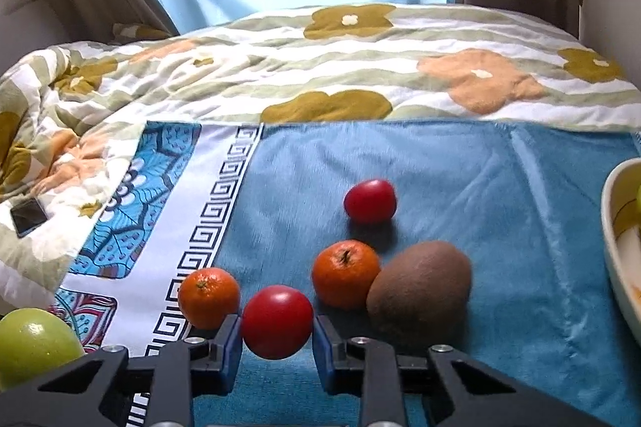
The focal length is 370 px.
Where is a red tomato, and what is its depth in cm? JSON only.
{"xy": [278, 317], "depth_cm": 13.3}
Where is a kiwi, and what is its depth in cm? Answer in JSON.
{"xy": [417, 299], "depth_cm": 16.6}
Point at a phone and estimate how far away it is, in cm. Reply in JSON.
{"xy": [27, 214], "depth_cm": 69.1}
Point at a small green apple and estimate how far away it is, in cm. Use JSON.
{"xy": [30, 342], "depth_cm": 13.2}
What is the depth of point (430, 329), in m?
0.164
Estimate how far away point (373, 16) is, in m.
0.926
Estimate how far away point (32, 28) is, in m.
1.089
